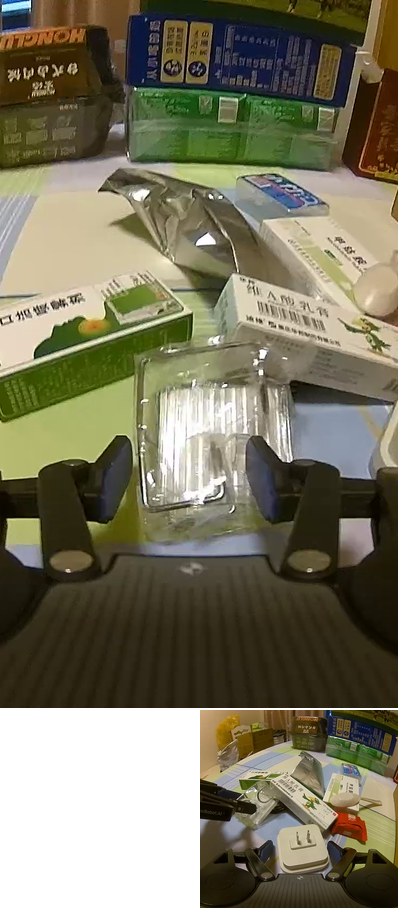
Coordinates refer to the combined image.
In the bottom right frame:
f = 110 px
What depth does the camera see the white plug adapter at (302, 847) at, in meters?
About 0.124 meters
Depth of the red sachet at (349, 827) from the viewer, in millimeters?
About 165 millimeters
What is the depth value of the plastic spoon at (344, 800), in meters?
About 0.194 meters
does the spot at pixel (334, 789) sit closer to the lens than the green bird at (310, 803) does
No
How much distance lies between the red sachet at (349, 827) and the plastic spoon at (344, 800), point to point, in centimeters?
About 5.3 centimeters
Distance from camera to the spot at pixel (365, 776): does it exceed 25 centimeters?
Yes
